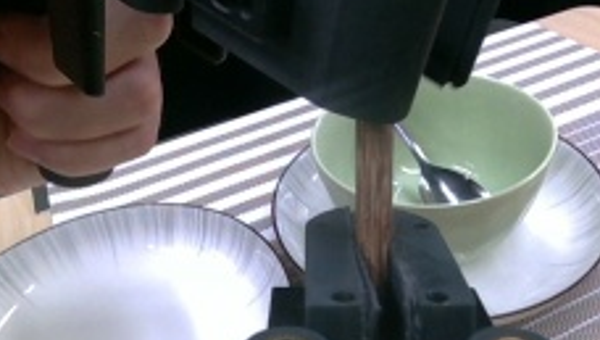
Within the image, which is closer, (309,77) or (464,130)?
(309,77)

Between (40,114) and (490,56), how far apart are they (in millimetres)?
428

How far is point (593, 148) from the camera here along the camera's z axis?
379 millimetres

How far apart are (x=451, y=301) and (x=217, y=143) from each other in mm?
381

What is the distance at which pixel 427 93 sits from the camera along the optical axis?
342 mm

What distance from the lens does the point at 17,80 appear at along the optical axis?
0.520 ft

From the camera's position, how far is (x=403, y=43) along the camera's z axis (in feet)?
0.259

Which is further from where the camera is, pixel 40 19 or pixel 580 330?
pixel 580 330

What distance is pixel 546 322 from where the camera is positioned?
0.271 meters

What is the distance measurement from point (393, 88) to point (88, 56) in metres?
0.076

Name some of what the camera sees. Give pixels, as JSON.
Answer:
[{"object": "chopstick", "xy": [372, 185]}]

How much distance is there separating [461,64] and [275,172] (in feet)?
1.016

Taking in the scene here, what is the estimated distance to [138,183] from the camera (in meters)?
0.411

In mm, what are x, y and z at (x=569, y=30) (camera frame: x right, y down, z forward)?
(247, -127, 526)

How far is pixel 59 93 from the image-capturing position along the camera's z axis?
0.156 m

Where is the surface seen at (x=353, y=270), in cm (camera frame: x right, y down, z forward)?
(0.8, 1.5, 8.7)

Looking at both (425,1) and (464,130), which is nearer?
(425,1)

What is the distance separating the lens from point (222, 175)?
1.342 feet
